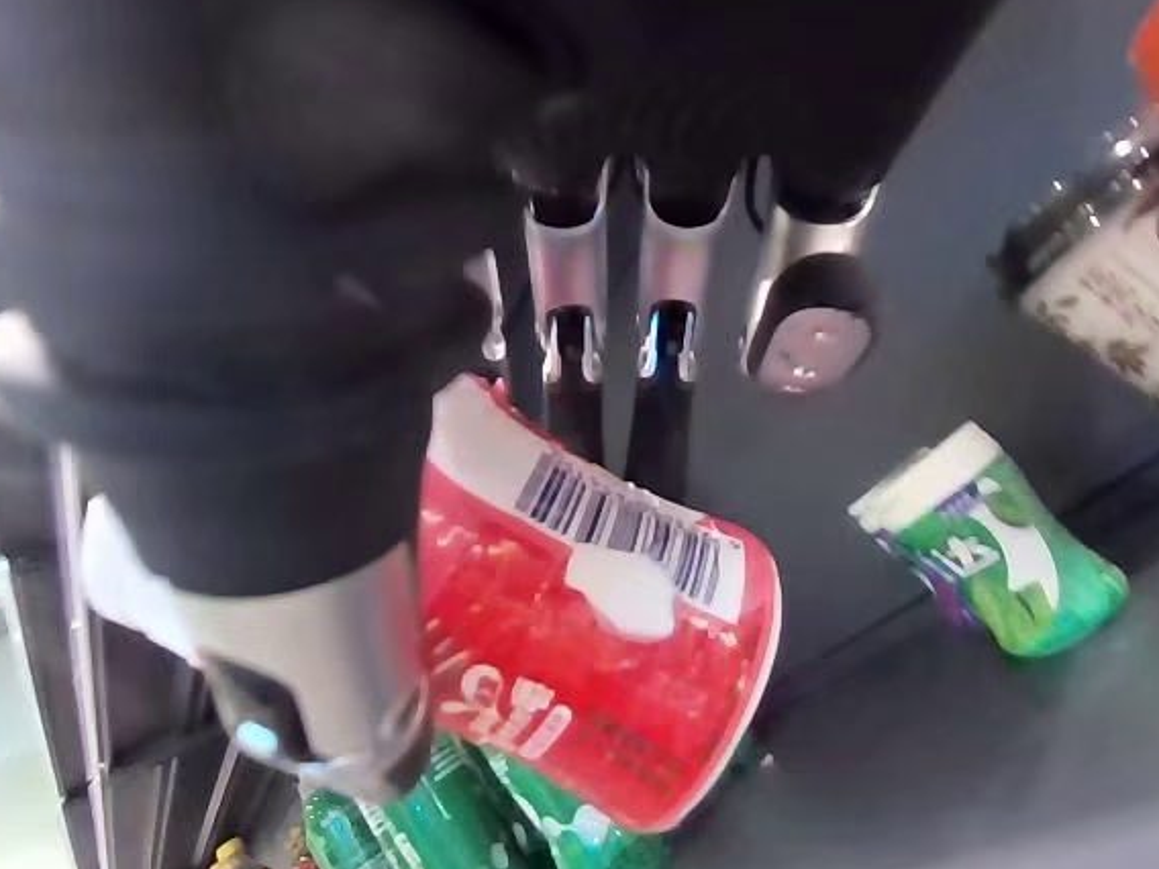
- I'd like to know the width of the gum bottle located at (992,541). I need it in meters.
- 0.064 m
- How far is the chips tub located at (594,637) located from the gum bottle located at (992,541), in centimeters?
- 25.7 cm
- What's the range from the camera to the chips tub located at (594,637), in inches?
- 4.1 in
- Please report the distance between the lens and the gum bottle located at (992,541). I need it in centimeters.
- 28.2 cm
